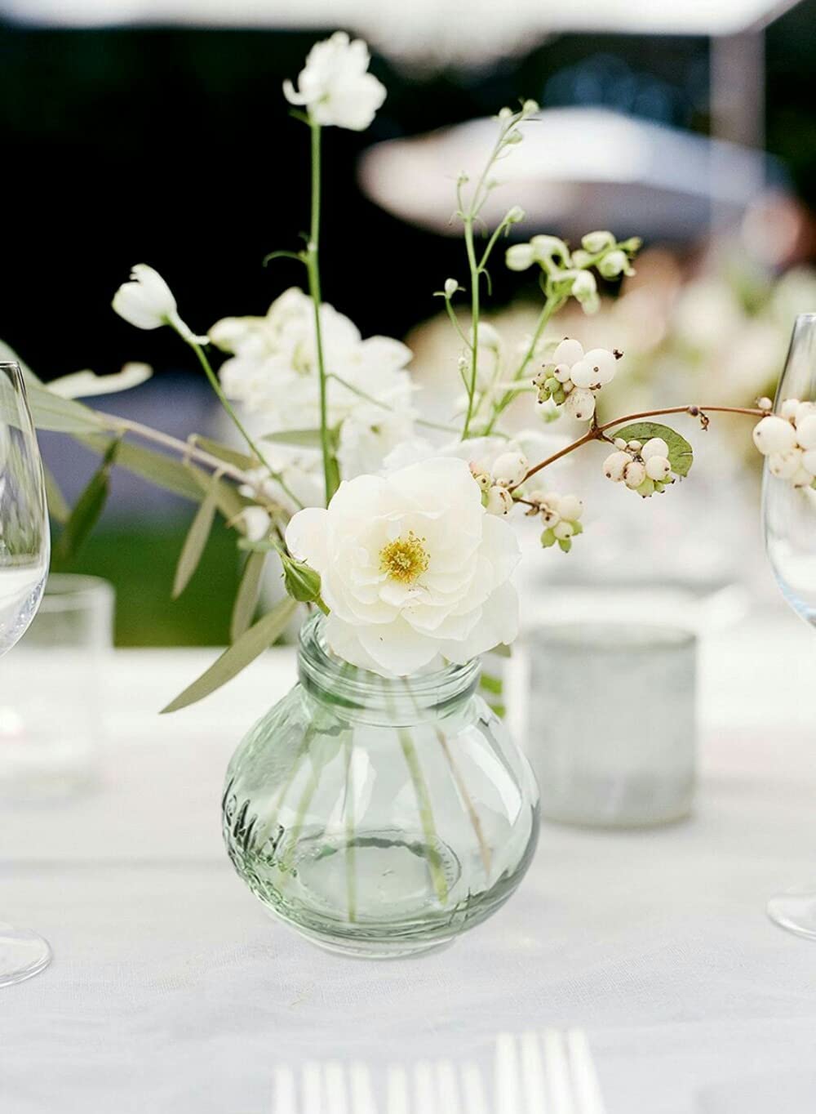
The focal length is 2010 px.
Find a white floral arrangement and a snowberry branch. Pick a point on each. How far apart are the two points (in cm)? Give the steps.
White floral arrangement: at (370, 439), depth ≈ 64.6 cm
Snowberry branch: at (629, 418), depth ≈ 56.2 cm
Difference across the image ≈ 7.4 cm
Depth difference = 64.6 - 56.2 = 8.4 cm
Distance = √(difference across the image² + depth difference²) = √(7.4² + 8.4²) = 11.2 cm
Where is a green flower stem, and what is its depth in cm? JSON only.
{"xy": [317, 300], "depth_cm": 61.1}
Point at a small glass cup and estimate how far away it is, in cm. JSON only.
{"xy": [611, 723], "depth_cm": 72.1}
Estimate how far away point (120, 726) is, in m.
0.885
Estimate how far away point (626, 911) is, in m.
0.652
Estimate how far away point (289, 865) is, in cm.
59.1
